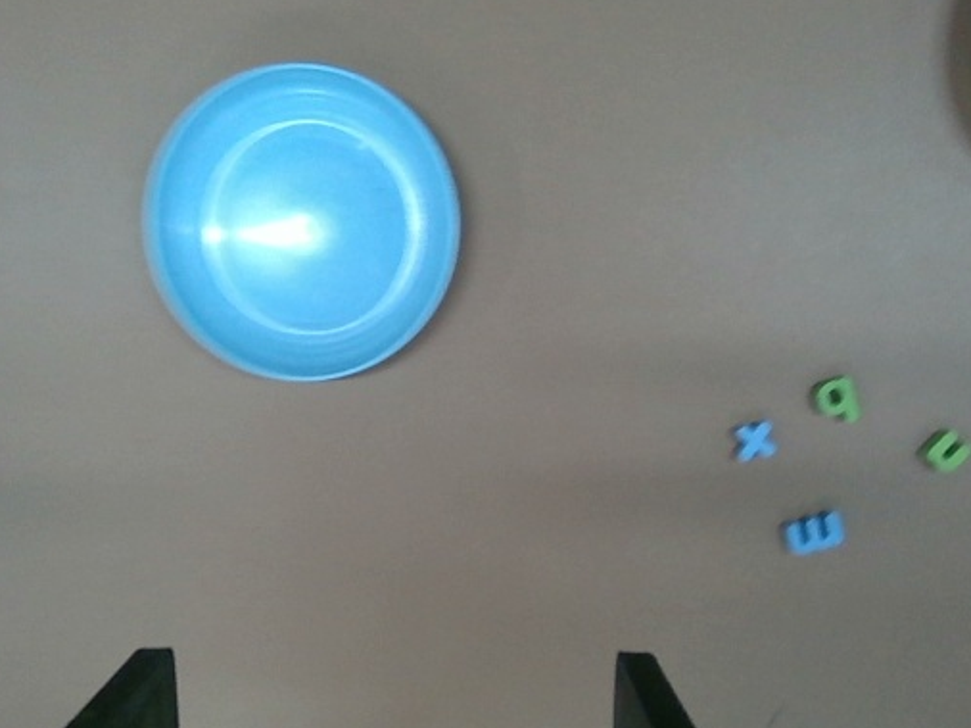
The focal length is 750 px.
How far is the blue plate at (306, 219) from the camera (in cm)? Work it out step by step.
Actual size ≈ 19.8 cm
Opposite edges: (302, 64), (302, 379)
Size in the image = 379 - 64 = 315 px
Distance from the camera = focal length · actual size / size in the image = 750 · 19.8 / 315 = 47.1 cm
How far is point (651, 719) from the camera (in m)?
0.122
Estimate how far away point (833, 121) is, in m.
0.485
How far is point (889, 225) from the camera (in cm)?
49.5
